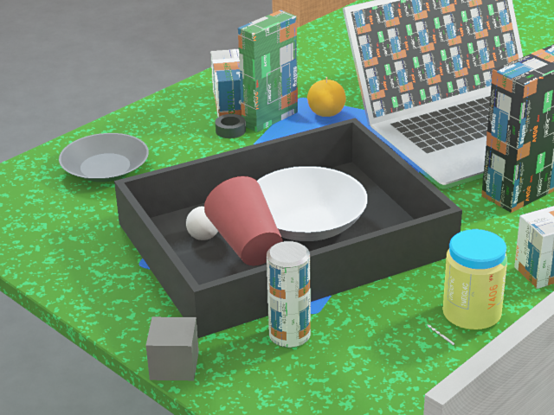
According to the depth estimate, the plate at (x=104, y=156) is 189 cm from the camera.
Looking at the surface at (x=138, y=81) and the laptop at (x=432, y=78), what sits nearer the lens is the laptop at (x=432, y=78).
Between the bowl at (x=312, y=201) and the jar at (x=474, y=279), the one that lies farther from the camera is the bowl.
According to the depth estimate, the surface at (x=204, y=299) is 148 cm from the camera.
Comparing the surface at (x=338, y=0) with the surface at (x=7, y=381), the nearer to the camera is the surface at (x=7, y=381).
